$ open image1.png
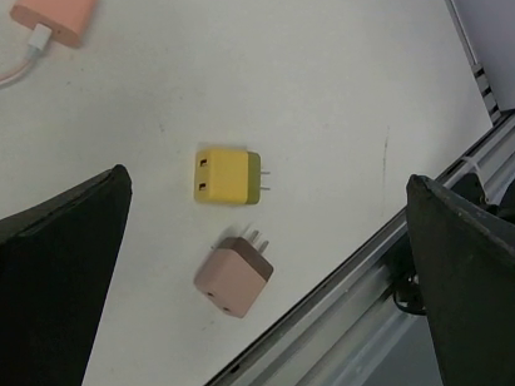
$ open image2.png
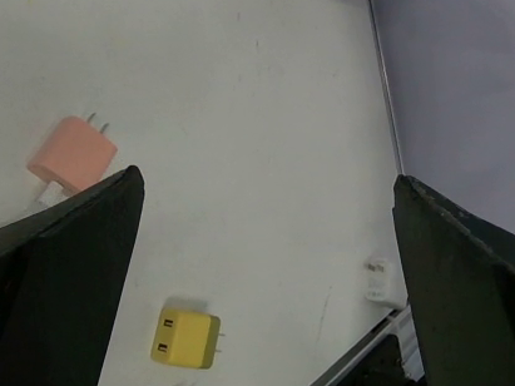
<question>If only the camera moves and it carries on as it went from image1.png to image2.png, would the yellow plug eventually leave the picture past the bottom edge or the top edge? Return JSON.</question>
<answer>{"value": "the bottom edge"}</answer>
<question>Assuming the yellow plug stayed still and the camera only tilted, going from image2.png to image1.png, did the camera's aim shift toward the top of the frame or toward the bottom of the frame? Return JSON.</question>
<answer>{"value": "toward the bottom of the frame"}</answer>
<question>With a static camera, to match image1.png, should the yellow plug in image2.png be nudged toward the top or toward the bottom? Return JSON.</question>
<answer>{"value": "toward the top"}</answer>
